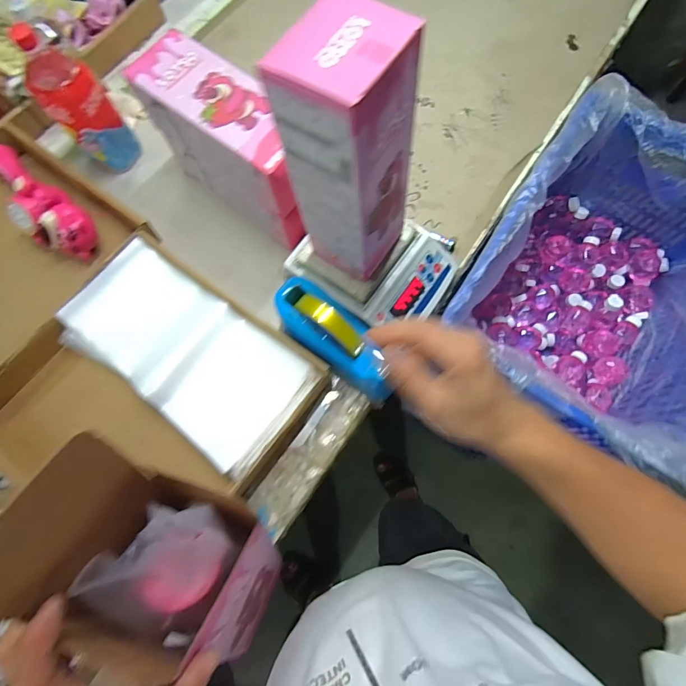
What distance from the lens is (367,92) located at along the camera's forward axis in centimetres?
27.7

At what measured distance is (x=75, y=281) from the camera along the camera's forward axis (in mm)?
641

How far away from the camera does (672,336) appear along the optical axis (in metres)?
0.61

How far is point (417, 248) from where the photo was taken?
0.57 meters

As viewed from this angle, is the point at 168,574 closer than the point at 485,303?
Yes

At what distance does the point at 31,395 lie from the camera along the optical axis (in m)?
0.57

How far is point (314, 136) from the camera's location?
327 millimetres

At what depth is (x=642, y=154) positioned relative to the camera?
603mm

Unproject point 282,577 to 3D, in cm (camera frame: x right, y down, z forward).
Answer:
(-17.8, 68.6, 109.5)

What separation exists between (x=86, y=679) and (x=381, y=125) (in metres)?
0.44

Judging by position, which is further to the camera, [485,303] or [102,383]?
[485,303]

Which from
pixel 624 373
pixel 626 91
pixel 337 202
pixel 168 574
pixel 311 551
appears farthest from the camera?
pixel 311 551

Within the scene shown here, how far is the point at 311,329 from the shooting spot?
514 millimetres

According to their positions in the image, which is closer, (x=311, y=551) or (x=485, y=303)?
(x=485, y=303)

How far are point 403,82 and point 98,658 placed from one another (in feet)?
1.54

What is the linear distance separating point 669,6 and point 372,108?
1.62 metres

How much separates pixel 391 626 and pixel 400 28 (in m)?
0.46

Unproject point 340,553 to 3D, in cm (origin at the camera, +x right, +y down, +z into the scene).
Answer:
(-0.8, 63.5, 113.1)

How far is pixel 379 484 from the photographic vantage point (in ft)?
3.90

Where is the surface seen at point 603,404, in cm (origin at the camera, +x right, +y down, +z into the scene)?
(45.5, 10.7, 65.5)

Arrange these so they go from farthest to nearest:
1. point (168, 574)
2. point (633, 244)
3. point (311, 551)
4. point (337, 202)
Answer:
point (311, 551) > point (633, 244) > point (337, 202) > point (168, 574)

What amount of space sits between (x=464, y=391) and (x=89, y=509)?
0.822ft

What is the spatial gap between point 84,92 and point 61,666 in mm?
700
